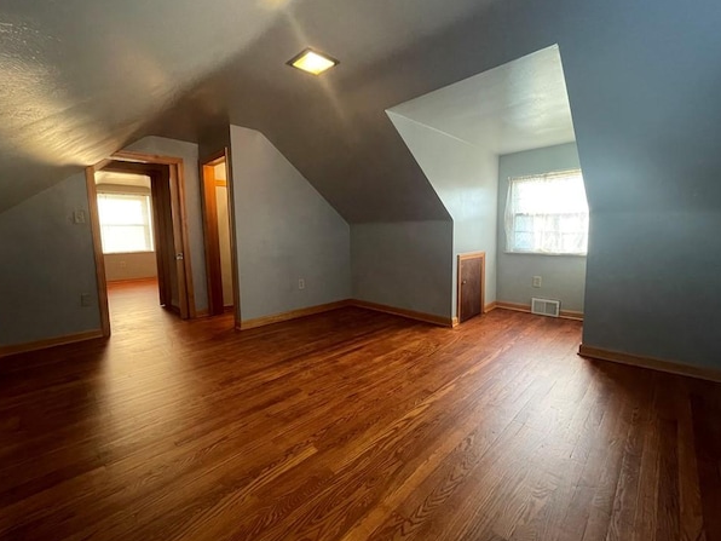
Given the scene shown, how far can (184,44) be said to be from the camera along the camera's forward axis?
132 cm

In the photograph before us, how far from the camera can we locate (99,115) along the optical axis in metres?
1.74

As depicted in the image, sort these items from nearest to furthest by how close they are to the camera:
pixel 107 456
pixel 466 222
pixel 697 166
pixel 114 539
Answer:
pixel 114 539 < pixel 107 456 < pixel 697 166 < pixel 466 222

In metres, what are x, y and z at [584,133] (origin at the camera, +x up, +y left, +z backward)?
(0.93, -1.53, -2.14)

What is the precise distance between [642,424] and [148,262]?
882 centimetres

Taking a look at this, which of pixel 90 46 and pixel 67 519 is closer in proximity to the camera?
pixel 90 46

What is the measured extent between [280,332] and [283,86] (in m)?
2.39

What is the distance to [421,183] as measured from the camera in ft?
10.6

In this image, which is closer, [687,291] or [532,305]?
[687,291]

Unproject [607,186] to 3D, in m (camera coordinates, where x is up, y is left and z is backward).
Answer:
(0.64, -1.88, -2.39)

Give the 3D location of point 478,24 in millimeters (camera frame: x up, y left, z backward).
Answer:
(1255, -603, -1582)

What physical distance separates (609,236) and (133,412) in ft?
12.1

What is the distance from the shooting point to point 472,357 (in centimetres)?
272

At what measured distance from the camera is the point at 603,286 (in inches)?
105

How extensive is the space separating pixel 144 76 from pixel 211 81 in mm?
805

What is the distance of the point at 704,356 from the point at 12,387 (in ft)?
16.3

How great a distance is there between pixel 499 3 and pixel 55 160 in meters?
2.98

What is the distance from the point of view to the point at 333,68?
2.05 metres

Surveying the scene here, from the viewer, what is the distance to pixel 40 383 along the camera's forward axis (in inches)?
89.8

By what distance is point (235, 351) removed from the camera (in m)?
2.91

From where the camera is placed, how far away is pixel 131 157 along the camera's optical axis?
3.44 meters

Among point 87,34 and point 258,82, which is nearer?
point 87,34

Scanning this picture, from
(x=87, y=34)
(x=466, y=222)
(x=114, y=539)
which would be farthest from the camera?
(x=466, y=222)
